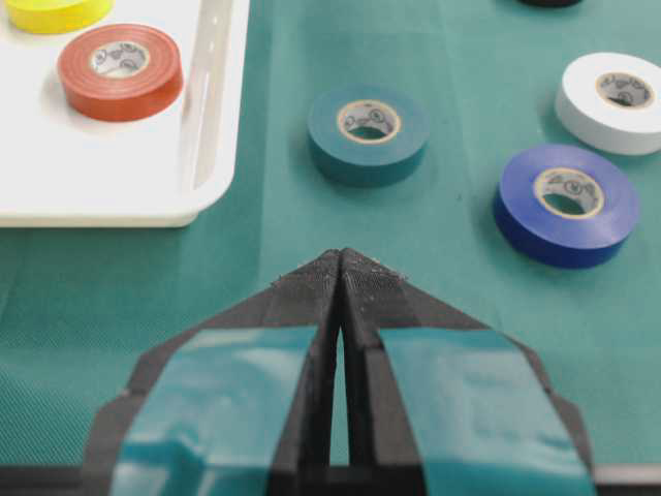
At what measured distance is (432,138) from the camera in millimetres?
365

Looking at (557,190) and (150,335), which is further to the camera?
(557,190)

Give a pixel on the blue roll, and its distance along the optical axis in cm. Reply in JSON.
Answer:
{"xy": [565, 205], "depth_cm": 32.9}

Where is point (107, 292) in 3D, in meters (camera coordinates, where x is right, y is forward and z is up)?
(-0.095, 0.296, -0.022)

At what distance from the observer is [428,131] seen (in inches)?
13.53

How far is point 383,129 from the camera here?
14.05 inches

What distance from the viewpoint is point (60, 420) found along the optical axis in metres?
0.258

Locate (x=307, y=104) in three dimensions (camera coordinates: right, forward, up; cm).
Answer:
(-0.7, 38.0, 8.0)

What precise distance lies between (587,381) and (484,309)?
0.052 meters

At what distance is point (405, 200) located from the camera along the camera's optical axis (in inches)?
13.21

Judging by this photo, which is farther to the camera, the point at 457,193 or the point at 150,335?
the point at 457,193

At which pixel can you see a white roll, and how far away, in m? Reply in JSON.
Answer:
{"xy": [617, 101], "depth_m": 0.380}

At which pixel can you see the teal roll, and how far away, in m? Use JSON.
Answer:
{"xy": [369, 135], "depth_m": 0.358}

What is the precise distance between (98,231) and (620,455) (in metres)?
0.249

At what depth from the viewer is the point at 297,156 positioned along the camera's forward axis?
353mm

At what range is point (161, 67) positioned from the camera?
361 mm

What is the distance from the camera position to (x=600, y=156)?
0.335m

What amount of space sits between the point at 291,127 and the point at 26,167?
14.2cm

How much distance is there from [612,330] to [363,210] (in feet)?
0.420
